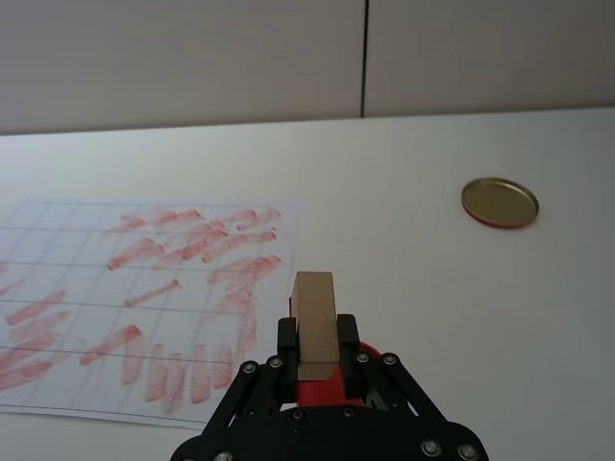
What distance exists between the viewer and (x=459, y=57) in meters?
0.426

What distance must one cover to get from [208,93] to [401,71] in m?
0.230

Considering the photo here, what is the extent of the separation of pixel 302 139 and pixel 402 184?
5.24 inches

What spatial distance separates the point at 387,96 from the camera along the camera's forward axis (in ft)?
1.514

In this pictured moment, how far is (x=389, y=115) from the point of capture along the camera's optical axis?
0.481 meters

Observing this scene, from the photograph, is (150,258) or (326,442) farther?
(150,258)

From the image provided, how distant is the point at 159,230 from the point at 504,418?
1.033 ft

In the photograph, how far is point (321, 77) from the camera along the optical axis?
0.441 meters

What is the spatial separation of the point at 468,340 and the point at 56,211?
0.402 metres

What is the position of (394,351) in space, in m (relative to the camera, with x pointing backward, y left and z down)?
(-0.269, -0.063, 0.086)

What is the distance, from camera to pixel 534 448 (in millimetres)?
224

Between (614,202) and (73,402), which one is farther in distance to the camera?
(614,202)

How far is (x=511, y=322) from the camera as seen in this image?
280 mm

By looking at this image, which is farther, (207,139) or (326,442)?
(207,139)

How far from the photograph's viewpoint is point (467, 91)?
1.508 ft

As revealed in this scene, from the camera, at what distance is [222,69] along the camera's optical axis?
1.417 feet

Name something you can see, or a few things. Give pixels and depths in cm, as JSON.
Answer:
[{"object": "gold round disc", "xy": [500, 203], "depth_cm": 36.0}, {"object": "gridded paper", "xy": [145, 279], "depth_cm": 32.0}, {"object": "stamp", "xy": [315, 319], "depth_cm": 17.0}]

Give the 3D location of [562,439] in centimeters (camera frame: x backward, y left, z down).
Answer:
(-22.6, -15.5, 12.6)
